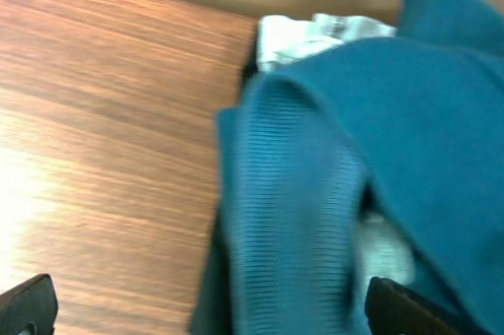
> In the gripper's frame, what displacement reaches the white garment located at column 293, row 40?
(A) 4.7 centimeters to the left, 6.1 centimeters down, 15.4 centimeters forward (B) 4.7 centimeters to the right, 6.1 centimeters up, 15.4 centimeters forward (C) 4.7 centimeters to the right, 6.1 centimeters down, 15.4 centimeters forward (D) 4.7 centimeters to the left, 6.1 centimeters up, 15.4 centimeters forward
B
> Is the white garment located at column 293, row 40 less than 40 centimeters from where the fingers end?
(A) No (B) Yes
B
